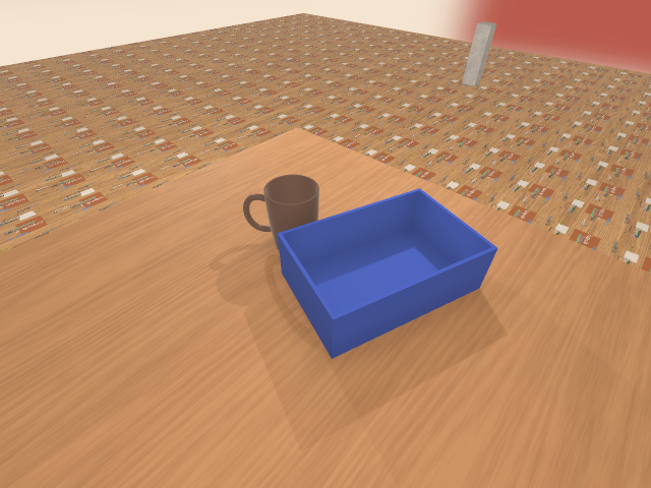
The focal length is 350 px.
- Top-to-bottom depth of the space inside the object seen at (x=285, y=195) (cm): 9.9
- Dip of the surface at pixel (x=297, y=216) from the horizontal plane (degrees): 88
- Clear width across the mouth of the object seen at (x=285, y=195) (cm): 7.6
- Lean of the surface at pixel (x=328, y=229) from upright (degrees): 0
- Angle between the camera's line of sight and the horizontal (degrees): 42
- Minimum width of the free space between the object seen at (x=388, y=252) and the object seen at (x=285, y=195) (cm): 1.6
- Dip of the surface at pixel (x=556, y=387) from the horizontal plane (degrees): 0
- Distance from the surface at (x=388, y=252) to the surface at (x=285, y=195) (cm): 18.9
